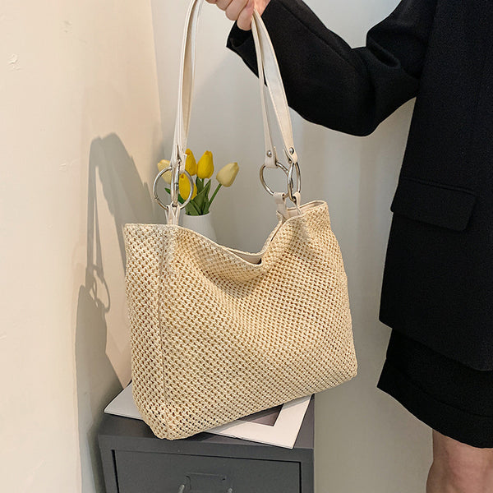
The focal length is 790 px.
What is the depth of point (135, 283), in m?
1.261
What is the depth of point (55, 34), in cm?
125.4
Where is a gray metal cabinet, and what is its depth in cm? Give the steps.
Pixel: (202, 462)
Endpoints: (102, 457), (312, 465)
Size in pixels = √((312 − 102)² + (465 − 457)²) = 210 px
Real size ≈ 36.0 cm
Depth = focal length × real size / size in pixels = 790 × 36.0 / 210 = 135.4 cm
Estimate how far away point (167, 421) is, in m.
1.284
